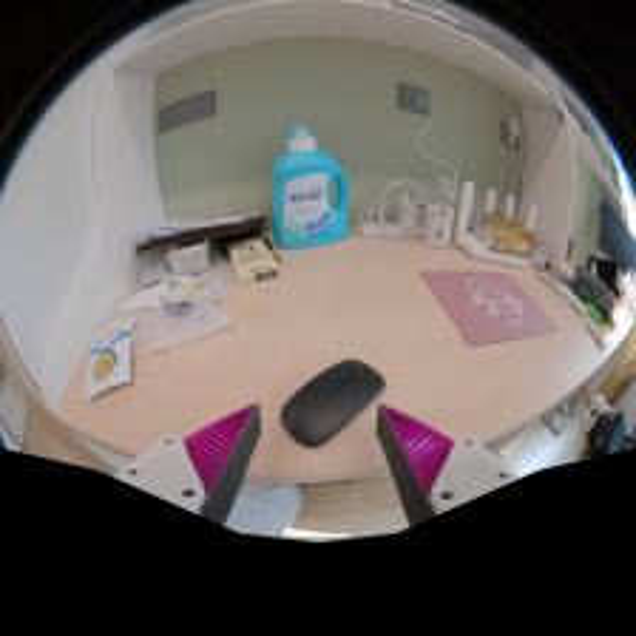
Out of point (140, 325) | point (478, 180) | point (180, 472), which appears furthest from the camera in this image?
point (478, 180)

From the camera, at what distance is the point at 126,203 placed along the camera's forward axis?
38.8cm

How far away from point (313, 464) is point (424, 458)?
0.426 ft

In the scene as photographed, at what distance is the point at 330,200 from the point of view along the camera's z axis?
575mm

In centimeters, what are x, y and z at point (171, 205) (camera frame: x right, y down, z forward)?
(-41.6, -31.6, 56.1)

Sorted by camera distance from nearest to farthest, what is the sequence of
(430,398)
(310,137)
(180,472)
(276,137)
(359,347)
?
(180,472) → (430,398) → (359,347) → (310,137) → (276,137)

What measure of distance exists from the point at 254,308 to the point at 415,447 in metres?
0.32

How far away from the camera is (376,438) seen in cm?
20.7

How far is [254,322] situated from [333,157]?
46.6cm

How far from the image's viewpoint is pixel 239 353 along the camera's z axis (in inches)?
11.69

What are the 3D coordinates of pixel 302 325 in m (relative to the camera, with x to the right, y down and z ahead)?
(-0.022, 0.011, 0.338)

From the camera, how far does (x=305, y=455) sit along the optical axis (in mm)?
196

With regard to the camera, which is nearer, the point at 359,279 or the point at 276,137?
the point at 359,279

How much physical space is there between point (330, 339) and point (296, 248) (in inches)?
11.70

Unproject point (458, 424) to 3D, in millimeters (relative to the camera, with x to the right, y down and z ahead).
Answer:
(144, 110, 208)

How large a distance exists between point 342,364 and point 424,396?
97 mm

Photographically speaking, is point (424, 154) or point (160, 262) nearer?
point (160, 262)

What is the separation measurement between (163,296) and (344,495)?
0.89 meters

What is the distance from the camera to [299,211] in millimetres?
490

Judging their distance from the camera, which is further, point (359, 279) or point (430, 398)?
point (359, 279)

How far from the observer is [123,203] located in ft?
1.24

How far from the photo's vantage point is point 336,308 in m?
0.37

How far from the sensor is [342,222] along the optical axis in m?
0.55
